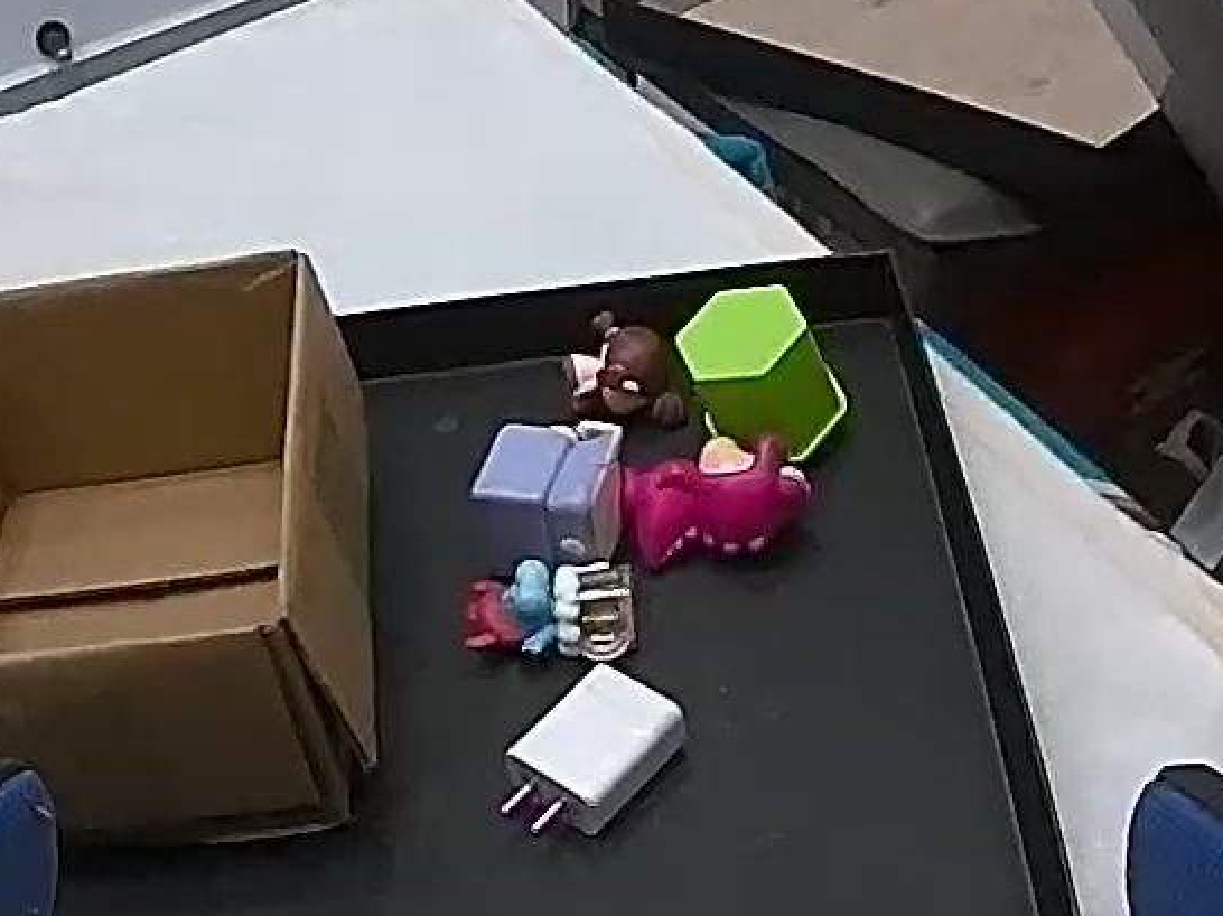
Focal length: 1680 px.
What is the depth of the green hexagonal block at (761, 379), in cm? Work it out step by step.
Actual span: about 7.1 cm
Edge pixels: (721, 292), (801, 462)
Apparent span = sqrt((801 - 721)^2 + (462 - 292)^2) = 188 px
Depth = focal length * actual span / apparent span = 1680 * 7.1 / 188 = 63.4 cm
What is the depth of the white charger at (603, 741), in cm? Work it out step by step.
Actual span: about 6.1 cm
Edge pixels: (520, 825), (653, 692)
Apparent span = sqrt((653 - 520)^2 + (825 - 692)^2) = 188 px
Depth = focal length * actual span / apparent span = 1680 * 6.1 / 188 = 54.5 cm
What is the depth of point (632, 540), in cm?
61.7
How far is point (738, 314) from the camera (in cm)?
62.8
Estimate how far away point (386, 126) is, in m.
0.894
